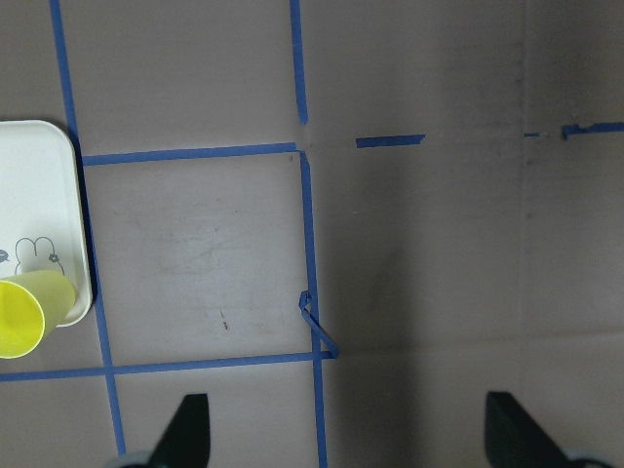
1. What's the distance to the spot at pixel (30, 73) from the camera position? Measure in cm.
46.1 centimetres
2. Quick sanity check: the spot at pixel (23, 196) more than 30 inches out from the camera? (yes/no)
No
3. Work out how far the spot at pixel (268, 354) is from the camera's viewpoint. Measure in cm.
52.5 centimetres
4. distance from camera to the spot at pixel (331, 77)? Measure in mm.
471 millimetres
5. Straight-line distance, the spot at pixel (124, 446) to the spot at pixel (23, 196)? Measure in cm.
31.2 centimetres
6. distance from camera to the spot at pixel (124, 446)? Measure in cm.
54.0 centimetres
